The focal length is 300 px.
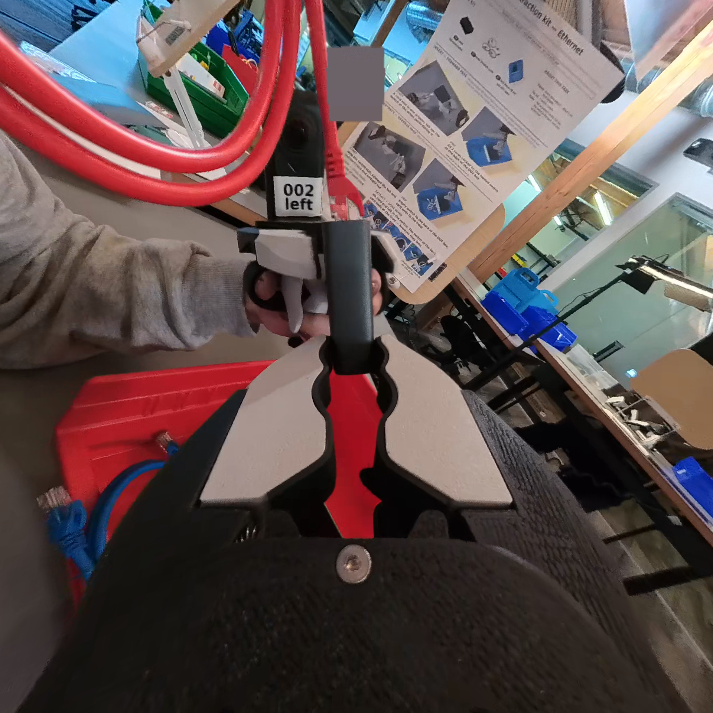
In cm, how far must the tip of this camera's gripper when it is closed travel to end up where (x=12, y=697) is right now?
27.6

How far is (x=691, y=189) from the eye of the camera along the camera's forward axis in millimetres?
2804

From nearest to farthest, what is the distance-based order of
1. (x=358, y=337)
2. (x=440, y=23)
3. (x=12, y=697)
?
(x=358, y=337), (x=12, y=697), (x=440, y=23)

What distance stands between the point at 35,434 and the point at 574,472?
1.810 m

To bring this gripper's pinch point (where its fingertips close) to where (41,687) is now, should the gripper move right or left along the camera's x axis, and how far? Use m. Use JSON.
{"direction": "left", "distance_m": 0.043}

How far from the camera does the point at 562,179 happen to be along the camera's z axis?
2.422 metres

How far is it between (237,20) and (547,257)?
20.375 feet

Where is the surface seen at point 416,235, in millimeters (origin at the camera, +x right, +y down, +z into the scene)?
(110, -220, 545)

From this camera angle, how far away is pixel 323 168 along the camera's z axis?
0.764 feet

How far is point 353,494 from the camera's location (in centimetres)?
39.3

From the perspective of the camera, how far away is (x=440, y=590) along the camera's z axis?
0.154 feet

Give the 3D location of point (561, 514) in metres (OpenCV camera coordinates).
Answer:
(0.042, 0.032, 0.061)

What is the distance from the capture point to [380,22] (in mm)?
4701

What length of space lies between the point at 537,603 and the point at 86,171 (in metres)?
0.113

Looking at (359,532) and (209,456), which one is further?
(359,532)

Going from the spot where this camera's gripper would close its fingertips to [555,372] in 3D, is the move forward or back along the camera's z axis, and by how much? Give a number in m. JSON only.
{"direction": "forward", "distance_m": 1.367}

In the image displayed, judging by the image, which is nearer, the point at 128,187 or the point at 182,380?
the point at 128,187

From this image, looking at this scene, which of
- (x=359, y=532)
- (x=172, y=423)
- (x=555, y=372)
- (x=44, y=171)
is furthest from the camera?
(x=555, y=372)

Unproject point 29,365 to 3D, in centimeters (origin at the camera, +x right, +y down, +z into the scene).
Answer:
(-27.8, 0.7, 25.4)

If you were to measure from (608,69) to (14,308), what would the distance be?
2.451 ft

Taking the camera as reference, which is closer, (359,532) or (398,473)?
(398,473)

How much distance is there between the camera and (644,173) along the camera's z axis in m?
3.066

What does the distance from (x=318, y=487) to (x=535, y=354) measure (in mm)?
2168

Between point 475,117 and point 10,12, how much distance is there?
147.72 inches

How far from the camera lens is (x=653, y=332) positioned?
2.856 metres

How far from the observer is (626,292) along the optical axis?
9.920 ft

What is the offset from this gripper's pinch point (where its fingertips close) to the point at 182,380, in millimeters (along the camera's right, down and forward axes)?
(-145, 28, 106)
